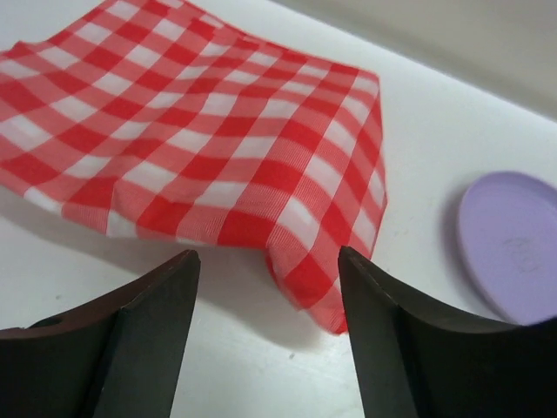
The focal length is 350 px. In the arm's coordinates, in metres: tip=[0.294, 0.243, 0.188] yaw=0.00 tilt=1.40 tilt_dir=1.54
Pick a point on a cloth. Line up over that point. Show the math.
Cloth: at (157, 122)
Spot straight below the gripper: (237, 331)
Gap right in the picture ~ -0.089 m
Gap up in the picture ~ 0.182 m
Picture right, in the arm's axes = (cos(yaw), sin(yaw)) = (cos(0.00), sin(0.00)) = (1.000, 0.000)
Picture up, in the arm's axes = (-sin(yaw), cos(yaw)) = (0.000, 1.000)
Move = gap right * picture right + gap up * picture up = -0.089 * (1.000, 0.000) + 0.182 * (0.000, 1.000) = (-0.089, 0.182) m
Target = tip + move = (0.294, 0.243) + (-0.089, 0.182) = (0.205, 0.425) m
Distance to move = sqrt((-0.089)**2 + 0.182**2) = 0.203 m
Lined up to begin with (within 0.02 m)? 0.203 >= 0.02, so no
